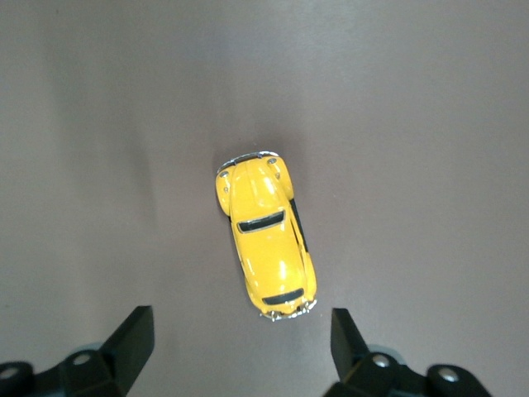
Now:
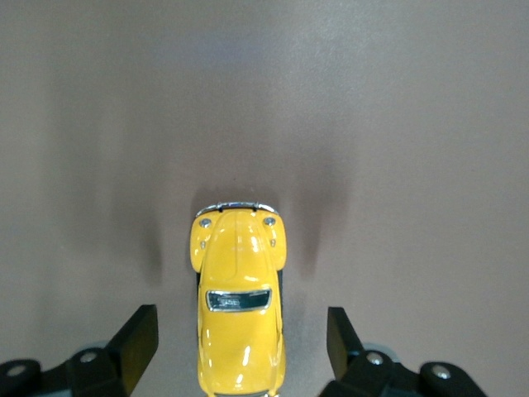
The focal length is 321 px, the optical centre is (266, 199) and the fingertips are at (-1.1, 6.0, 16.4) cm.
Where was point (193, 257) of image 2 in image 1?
[222, 203]
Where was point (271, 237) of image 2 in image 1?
[275, 172]
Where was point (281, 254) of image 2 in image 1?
[287, 182]
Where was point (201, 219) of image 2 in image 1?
[220, 173]
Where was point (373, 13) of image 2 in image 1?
out of view
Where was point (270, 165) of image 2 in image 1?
[263, 121]
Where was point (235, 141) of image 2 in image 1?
[232, 109]
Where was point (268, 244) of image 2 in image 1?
[274, 177]
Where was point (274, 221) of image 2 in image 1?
[275, 160]
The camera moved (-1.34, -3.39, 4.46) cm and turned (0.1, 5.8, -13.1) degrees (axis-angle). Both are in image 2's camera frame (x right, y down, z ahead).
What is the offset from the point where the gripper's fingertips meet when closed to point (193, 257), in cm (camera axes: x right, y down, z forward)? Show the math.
Match in image 1: (222, 203)
Lens distortion: small
Corrected for the turn = (222, 203) rotated by (-0.1, -5.8, 13.1) degrees = (189, 190)
Parallax in y = 190 - 257 = -67 px
Pixels from centre = 190 - 199 = -9 px
Depth = (focal length × move down - pixels from centre × move ahead) / parallax = (321 × (-3.39) - (-9) × 4.46) / (-67) = (-1088.19 - (-40.14)) / (-67) = -1048.05 / (-67) = 15.6 cm
Right of the camera = (x - centre x) × depth / focal length = (193 - 266) × 15.6 / 321 = -3.5 cm
Down from the camera = (y - centre y) × depth / focal length = (257 - 199) × 15.6 / 321 = 2.8 cm
From the fingertips = (right, down, depth) - fingertips = (-3.5, 2.8, 15.6) - (-1.1, 6.0, 16.4) = (-2.4, -3.2, -0.8) cm
Between the fingers? no
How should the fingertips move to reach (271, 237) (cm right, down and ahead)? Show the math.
Match in image 1: (275, 172)
Lens distortion: small
Corrected for the turn = (275, 172) rotated by (-0.1, -5.8, 13.1) degrees = (249, 172)
Parallax in y = 172 - 237 = -65 px
Pixels from centre = 172 - 199 = -27 px
Depth = (focal length × move down - pixels from centre × move ahead) / parallax = (321 × (-3.39) - (-27) × 4.46) / (-65) = (-1088.19 - (-120.42)) / (-65) = -967.77 / (-65) = 14.9 cm
Right of the camera = (x - centre x) × depth / focal length = (271 - 266) × 14.9 / 321 = 0.2 cm
Down from the camera = (y - centre y) × depth / focal length = (237 - 199) × 14.9 / 321 = 1.8 cm
From the fingertips = (right, down, depth) - fingertips = (0.2, 1.8, 14.9) - (-1.1, 6.0, 16.4) = (1.3, -4.2, -1.5) cm
Between the fingers? no
